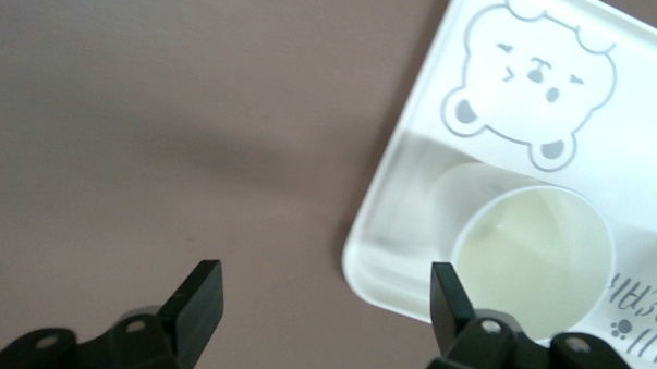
Input: To push the cup off the farther of the photo's left and right edges, which side of it do I poke, right or left?
A: right
B: left
Output: A
Input: Turned upside down, would this picture show the cup on the gripper's left?
A: no
B: yes
Output: B
